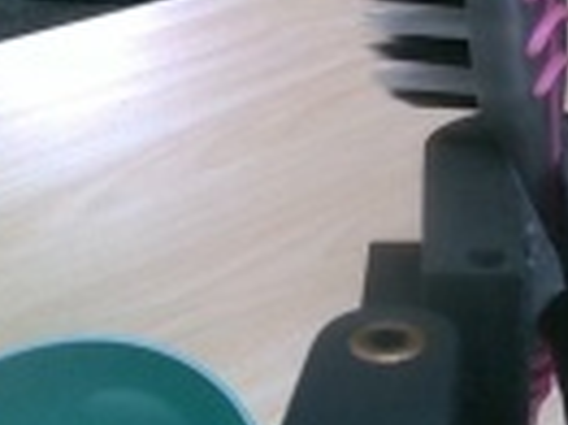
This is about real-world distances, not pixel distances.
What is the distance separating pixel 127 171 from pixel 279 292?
0.288ft

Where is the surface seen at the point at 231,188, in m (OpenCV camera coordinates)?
(-0.021, -0.011, 0.413)

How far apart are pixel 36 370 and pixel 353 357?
0.604 ft

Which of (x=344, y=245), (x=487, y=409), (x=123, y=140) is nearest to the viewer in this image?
(x=487, y=409)

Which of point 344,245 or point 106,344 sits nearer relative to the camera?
point 106,344

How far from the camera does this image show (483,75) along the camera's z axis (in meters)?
0.088

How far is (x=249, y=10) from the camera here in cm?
49.3

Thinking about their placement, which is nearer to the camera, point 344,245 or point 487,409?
point 487,409

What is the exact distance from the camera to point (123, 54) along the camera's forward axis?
1.517ft

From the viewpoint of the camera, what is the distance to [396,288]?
86mm

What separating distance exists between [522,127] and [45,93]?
14.79 inches

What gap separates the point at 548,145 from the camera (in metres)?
0.091

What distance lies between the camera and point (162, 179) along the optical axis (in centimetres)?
41.3

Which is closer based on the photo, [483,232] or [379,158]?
[483,232]

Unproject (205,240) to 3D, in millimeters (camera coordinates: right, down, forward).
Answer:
(-30, 11, 395)

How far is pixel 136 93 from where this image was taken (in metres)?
0.445

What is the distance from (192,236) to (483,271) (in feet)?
1.060

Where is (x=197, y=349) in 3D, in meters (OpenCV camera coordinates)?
(-0.030, 0.050, 0.361)

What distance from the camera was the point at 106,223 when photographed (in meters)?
0.396

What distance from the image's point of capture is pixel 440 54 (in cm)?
9.5

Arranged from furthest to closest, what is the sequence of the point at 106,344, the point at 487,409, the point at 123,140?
the point at 123,140, the point at 106,344, the point at 487,409

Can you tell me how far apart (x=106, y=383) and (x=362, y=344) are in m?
0.187

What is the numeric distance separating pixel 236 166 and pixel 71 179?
6.8cm
